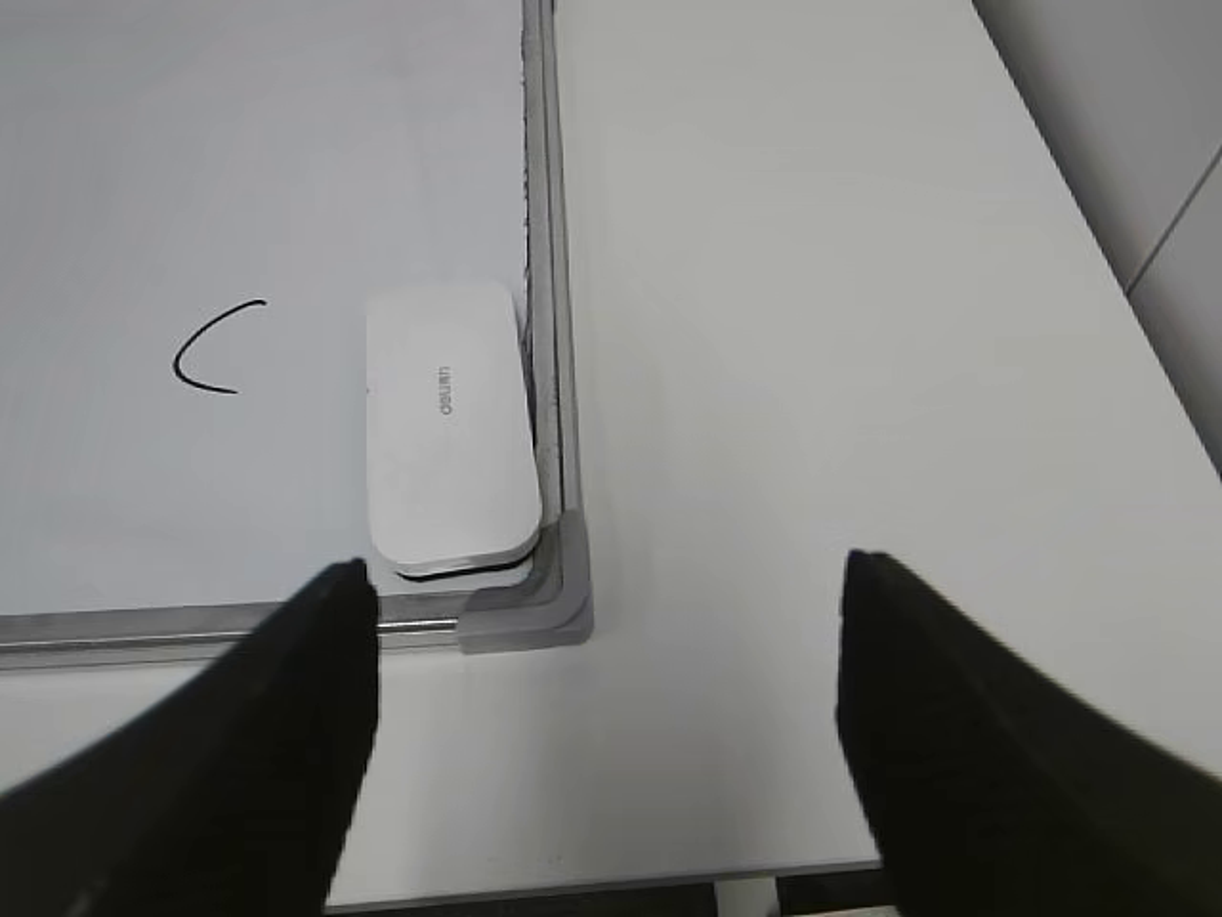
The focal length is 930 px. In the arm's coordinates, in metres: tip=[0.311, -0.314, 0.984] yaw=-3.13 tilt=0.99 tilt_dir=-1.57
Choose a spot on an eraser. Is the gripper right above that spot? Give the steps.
Eraser: pixel (449, 430)
Spot straight below the gripper: (578, 860)
Offset right in the picture ≈ -0.050 m
Offset up in the picture ≈ 0.147 m
Picture right, in the arm's axes = (cos(yaw), sin(yaw)) = (cos(-3.13), sin(-3.13)) = (-1.000, -0.012)
Picture up, in the arm's axes = (-sin(yaw), cos(yaw)) = (0.012, -1.000)
Move = offset right * picture right + offset up * picture up = -0.050 * (-1.000, -0.012) + 0.147 * (0.012, -1.000) = (0.052, -0.146) m
New position = tip + move = (0.311, -0.314) + (0.052, -0.146) = (0.363, -0.460) m
Length of the move = sqrt(0.052^2 + (-0.146)^2) = 0.155 m
Lined up (within 0.02 m)? 0.155 >= 0.02, so no
